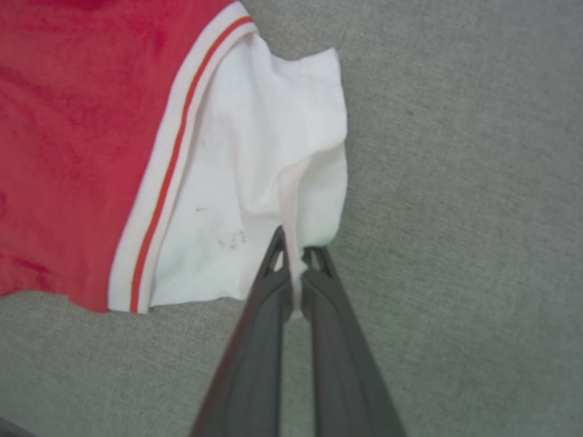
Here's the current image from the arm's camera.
The spot at (53, 42) — depth?
=> 15.1 cm
Guess how far the spot at (236, 91) is from the lens.
=> 13.2 cm
how about the spot at (97, 150), is it farther than 34 cm from the camera
=> Nope
So how far away from us is the spot at (77, 28) in this picture?
=> 15.1 cm
I want to know how far the spot at (386, 354) is from the camera.
=> 14.1 cm
What is the depth value of the spot at (132, 402)?
=> 14.4 cm
camera to the spot at (25, 287) distance pls
=> 14.5 cm
Measure the spot at (236, 91) to the spot at (53, 42), straight line.
=> 10.9 cm
